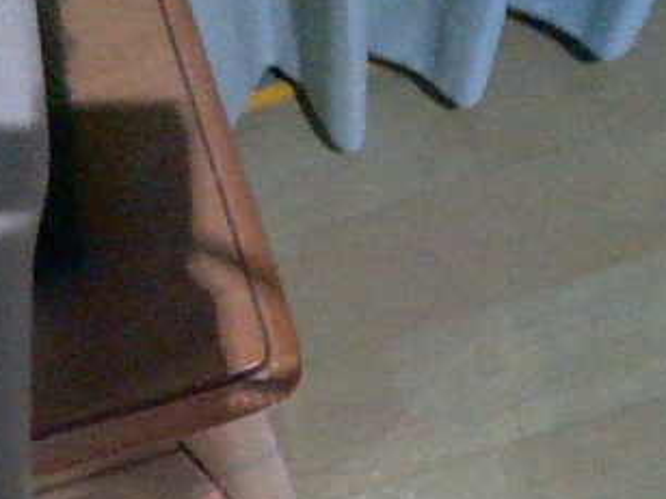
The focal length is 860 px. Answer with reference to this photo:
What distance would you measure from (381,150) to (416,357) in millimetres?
235

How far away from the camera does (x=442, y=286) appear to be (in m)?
0.879

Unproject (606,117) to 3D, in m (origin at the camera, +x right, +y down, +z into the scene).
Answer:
(0.270, -0.129, 0.944)

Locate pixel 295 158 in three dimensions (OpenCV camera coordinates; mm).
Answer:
(-43, -96, 955)

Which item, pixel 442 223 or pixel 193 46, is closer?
pixel 193 46

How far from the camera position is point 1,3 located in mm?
282

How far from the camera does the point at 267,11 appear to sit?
85.1 cm

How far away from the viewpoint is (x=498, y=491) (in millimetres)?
780

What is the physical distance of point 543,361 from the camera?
837mm

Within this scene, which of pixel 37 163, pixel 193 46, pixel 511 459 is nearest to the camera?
pixel 37 163

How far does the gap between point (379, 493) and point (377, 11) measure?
1.454 feet

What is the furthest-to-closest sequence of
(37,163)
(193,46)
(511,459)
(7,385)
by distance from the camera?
(511,459), (193,46), (37,163), (7,385)

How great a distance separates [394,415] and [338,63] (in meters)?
0.325

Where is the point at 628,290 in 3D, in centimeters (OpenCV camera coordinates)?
(27.4, 4.2, 86.4)

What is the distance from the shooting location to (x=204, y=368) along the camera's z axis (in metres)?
0.276

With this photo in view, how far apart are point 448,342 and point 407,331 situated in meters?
0.040

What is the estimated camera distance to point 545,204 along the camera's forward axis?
91.0cm

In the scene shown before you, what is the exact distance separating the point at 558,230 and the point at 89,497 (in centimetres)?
61.8

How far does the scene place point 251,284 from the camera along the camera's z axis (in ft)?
0.952

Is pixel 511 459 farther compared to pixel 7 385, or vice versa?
pixel 511 459

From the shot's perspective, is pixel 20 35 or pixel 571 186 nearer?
pixel 20 35

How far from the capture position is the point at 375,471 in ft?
2.601

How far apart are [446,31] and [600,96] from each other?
20.5 cm
